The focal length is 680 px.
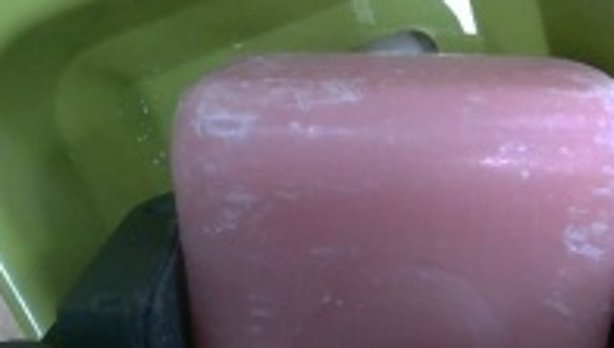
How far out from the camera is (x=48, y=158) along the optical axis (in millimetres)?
98

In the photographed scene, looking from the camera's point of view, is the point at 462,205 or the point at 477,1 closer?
the point at 462,205

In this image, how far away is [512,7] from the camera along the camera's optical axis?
106 mm

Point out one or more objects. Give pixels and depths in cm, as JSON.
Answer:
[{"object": "green dish", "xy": [1, 79], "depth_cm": 8.4}, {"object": "pink soap", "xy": [408, 315], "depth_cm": 7.7}]

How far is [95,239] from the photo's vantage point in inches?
3.50

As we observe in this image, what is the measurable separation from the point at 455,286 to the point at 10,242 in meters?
0.054

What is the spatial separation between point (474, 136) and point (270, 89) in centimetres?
2.2

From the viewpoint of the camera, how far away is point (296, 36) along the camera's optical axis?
0.111 metres

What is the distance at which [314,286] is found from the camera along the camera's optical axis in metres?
0.077

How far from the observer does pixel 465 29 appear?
4.33 inches

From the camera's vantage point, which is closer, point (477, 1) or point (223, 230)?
point (223, 230)

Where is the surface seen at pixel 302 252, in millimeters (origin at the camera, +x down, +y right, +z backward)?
(9, 0, -76)

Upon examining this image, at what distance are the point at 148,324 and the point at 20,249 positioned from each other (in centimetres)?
2.5

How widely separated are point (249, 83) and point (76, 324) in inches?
1.20

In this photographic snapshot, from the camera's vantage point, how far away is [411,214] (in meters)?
0.073

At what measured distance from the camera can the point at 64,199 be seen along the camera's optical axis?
0.099 m

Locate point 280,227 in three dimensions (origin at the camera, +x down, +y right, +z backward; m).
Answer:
(0.006, -0.003, -0.075)
